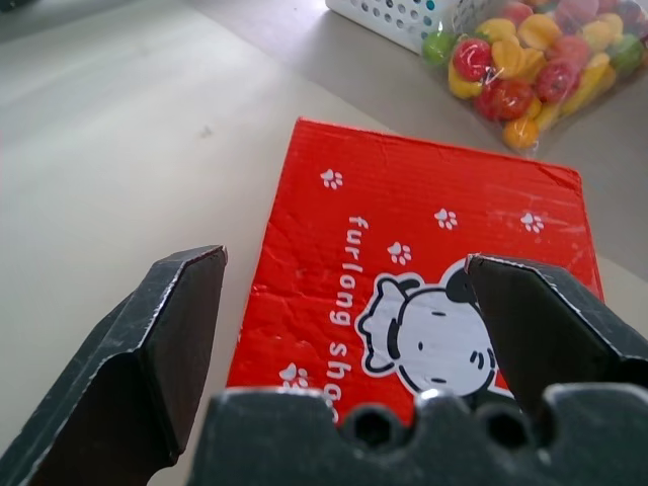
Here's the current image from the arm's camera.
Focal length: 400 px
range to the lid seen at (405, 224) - 16.4cm
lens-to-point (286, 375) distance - 13.8cm
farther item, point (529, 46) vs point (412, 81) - point (412, 81)
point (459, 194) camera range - 17.2cm
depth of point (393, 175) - 17.6cm
